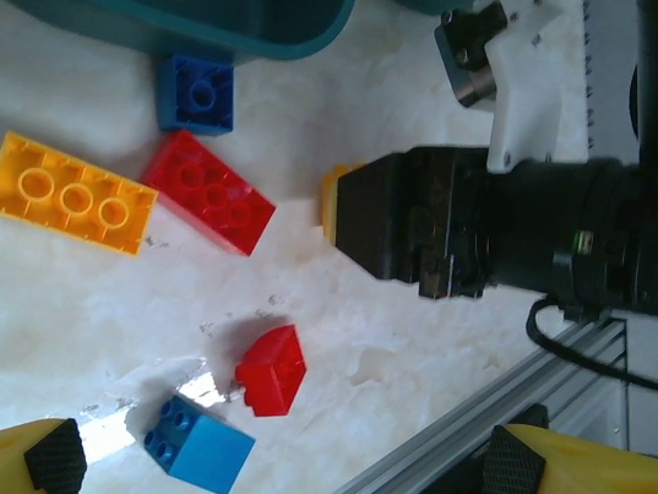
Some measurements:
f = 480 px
(1) Is the orange-yellow brick at pixel (42, 186) on the left or right of the gripper as seen in the photo? Answer in a sentence.
Solution: For the orange-yellow brick at pixel (42, 186), it's left.
(2) The red lego at pixel (197, 186) within 30 cm of the fingers' ends? Return a boolean.
Solution: true
(3) Next target the blue brick at pixel (197, 449): what gripper-frame move gets the fingertips there, in centimetres? Reply in plain English.
Solution: Approximately 4.1 cm to the left, 10.6 cm down and 10.0 cm forward.
(4) From the camera's perspective on the wrist, up or down to point at the orange-yellow brick at pixel (42, 186)? Answer in a sentence.
Solution: Shift up, then it points at the orange-yellow brick at pixel (42, 186).
(5) Please tell me the depth of the orange-yellow brick at pixel (42, 186) as seen from the camera. [centimetres] Tell me briefly.
Solution: Depth: 19.4 cm.
